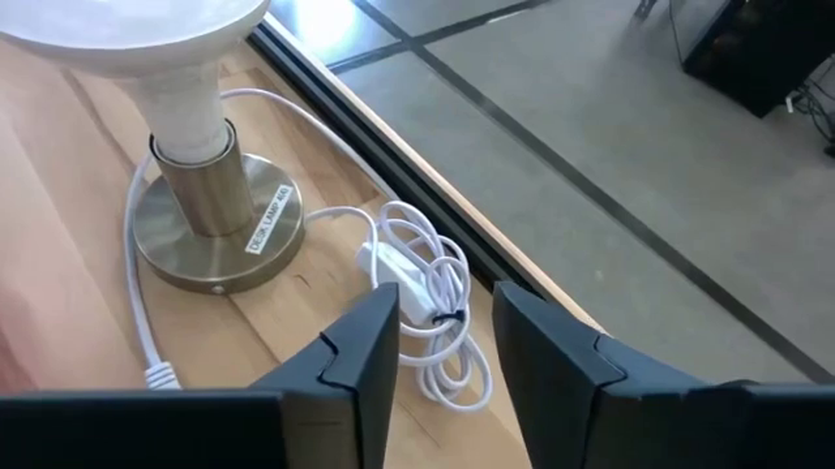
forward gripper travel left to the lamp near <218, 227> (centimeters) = 13.0
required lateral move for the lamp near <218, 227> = left
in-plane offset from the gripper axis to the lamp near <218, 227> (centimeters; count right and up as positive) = -12.2, -2.7
